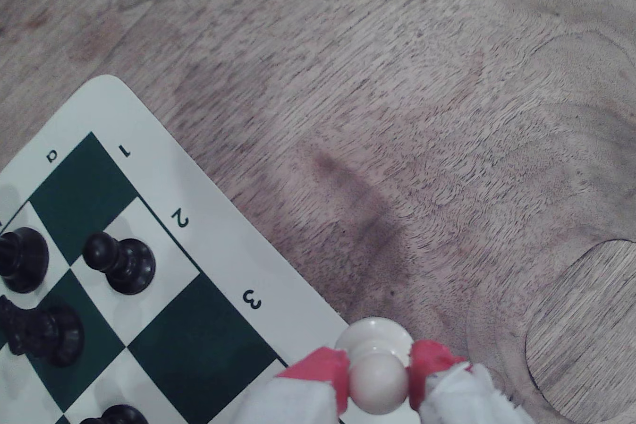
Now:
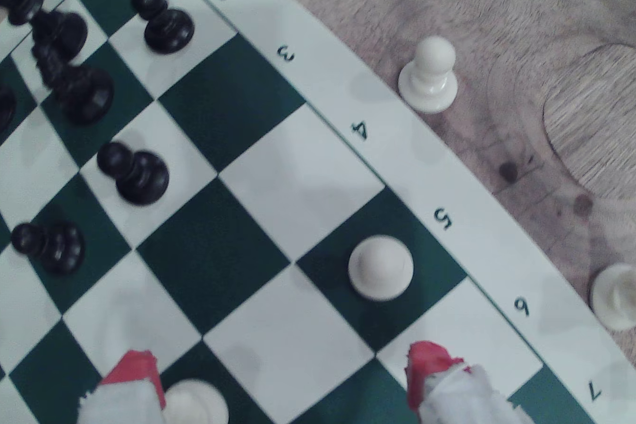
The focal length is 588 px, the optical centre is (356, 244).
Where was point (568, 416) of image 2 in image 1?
out of view
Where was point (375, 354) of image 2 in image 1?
out of view
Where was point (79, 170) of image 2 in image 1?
[63, 414]
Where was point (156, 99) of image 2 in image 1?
[126, 346]
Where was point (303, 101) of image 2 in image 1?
[273, 356]
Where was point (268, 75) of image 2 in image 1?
[236, 325]
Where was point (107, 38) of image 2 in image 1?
[69, 266]
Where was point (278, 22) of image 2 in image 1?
[241, 259]
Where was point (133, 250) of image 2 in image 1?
out of view
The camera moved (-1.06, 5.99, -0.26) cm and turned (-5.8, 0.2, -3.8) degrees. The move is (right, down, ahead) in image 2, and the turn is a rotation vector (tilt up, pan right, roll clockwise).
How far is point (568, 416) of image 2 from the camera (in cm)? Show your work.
Match in image 1: out of view, so can't triangulate
Depth ≈ 16.5 cm
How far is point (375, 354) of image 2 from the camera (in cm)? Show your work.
Match in image 1: out of view, so can't triangulate
Depth ≈ 16.9 cm
